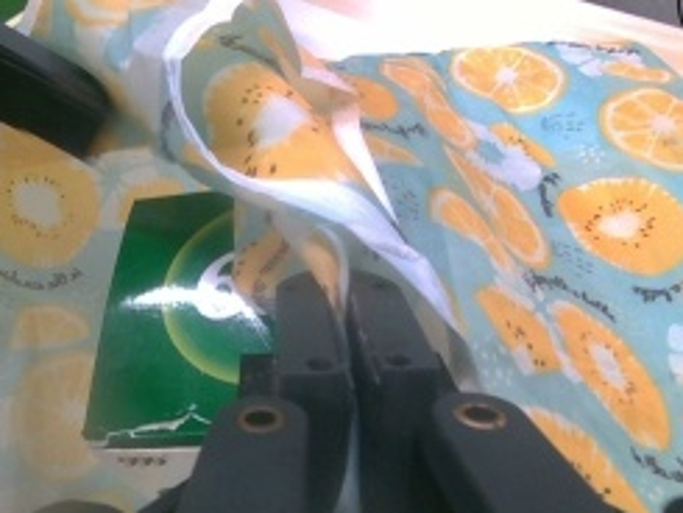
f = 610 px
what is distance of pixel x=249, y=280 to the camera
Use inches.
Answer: That's 5.2 inches.
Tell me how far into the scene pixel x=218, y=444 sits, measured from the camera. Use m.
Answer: Roughly 0.064 meters.
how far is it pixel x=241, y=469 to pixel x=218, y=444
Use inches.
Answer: Just about 0.2 inches.
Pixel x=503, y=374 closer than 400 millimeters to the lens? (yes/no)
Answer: Yes
